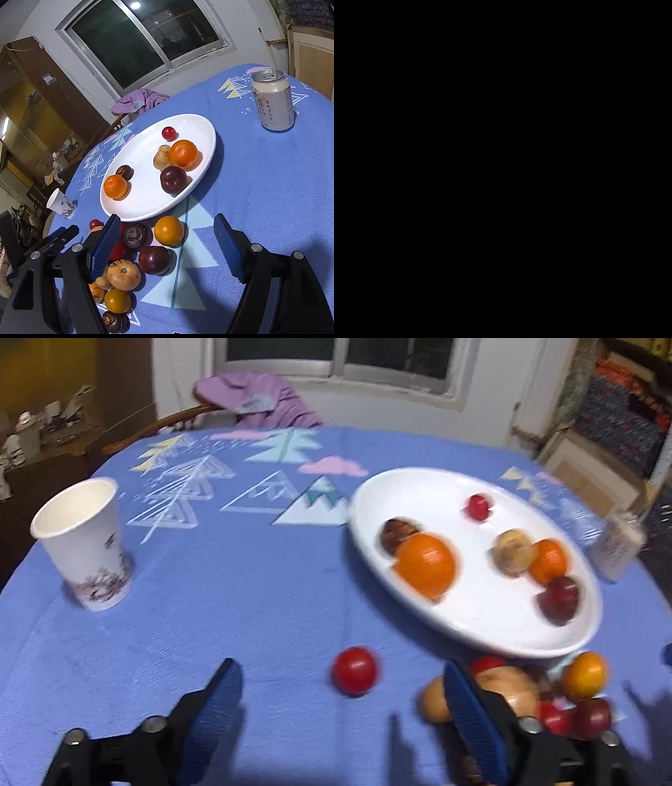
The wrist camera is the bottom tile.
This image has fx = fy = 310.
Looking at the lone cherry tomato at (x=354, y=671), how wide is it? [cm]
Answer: About 2.7 centimeters.
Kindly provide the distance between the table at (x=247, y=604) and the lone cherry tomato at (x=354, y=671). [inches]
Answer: About 3.8 inches.
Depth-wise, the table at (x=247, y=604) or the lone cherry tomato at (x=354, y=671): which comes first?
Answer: The lone cherry tomato.
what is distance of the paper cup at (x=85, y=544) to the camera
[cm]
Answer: About 14.6 centimeters.
